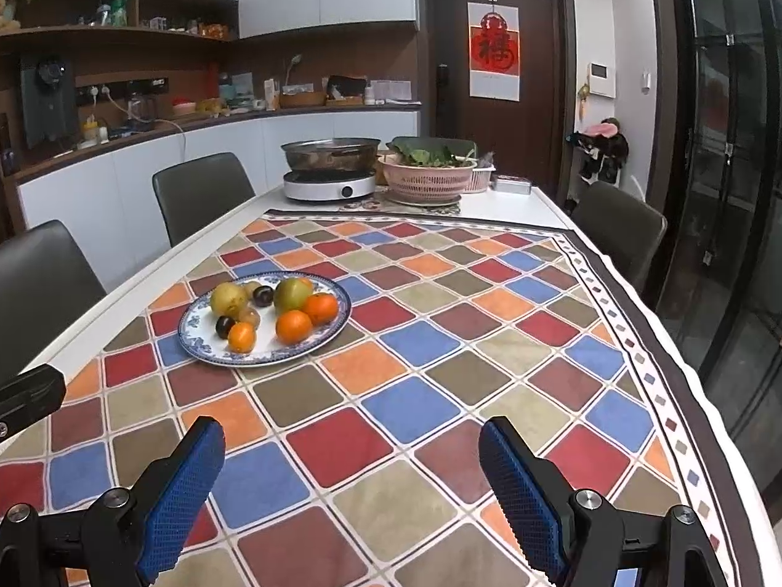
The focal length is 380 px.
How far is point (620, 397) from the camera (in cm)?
31.9
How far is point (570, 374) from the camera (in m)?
0.356
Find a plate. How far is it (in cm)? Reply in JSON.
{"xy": [197, 327], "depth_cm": 44.3}
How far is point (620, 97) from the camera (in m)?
1.560
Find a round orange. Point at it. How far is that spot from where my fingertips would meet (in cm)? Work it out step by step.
Where the fingertips would meet: at (355, 419), depth ≈ 12.9 cm
Round orange: at (292, 325), depth ≈ 40.0 cm
Ahead = object depth - fingertip depth = 40.0 - 12.9 = 27.1 cm
Right of the fingertips ≈ -6.4 cm
Down from the fingertips ≈ -2.5 cm
Distance = √(ahead² + right² + down²) = √(27.1² + (-6.4)² + (-2.5)²) = 28.0 cm
